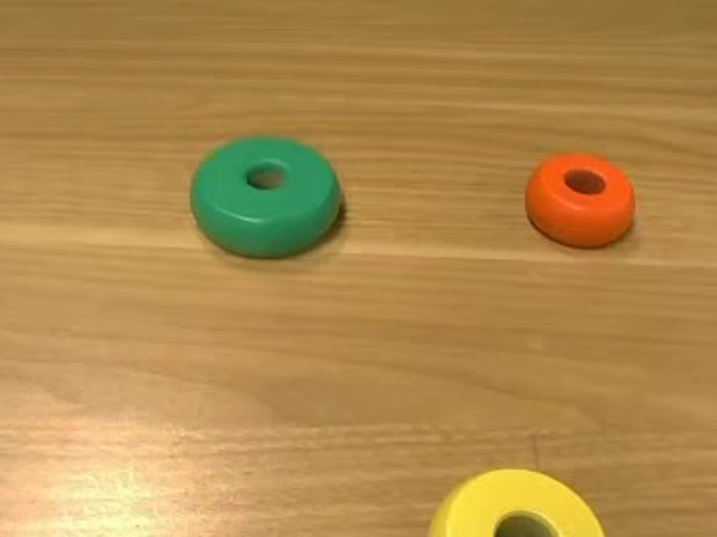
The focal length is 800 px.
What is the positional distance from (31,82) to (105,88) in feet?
0.12

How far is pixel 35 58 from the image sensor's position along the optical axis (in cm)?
39.8

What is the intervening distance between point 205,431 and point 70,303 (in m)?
0.07

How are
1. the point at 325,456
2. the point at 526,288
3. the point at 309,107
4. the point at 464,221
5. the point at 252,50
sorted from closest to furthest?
the point at 325,456 < the point at 526,288 < the point at 464,221 < the point at 309,107 < the point at 252,50

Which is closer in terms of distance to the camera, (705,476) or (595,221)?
(705,476)

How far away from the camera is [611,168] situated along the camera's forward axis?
12.92 inches

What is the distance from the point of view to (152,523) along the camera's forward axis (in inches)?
8.85

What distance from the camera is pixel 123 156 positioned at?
0.34m

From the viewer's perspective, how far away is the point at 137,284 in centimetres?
29.1

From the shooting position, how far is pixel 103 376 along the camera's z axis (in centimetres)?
26.0

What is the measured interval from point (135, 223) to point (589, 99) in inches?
9.18

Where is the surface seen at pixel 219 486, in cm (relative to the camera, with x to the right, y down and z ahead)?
(-4.1, 6.4, 23.5)

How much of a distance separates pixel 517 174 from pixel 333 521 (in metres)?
0.18

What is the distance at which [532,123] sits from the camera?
0.38 m

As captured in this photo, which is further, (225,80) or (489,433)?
(225,80)

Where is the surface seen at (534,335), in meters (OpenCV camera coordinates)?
(0.063, 0.024, 0.286)

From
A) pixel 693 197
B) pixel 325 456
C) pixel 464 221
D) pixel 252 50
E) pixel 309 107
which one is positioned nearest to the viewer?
pixel 325 456

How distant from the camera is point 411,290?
0.30 meters

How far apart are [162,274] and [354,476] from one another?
0.11 m

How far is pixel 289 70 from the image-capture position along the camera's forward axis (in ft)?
1.33

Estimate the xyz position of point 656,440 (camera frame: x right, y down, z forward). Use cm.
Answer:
(9.6, 5.5, 25.7)

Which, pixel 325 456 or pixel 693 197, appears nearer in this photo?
pixel 325 456

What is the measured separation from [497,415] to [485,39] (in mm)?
253
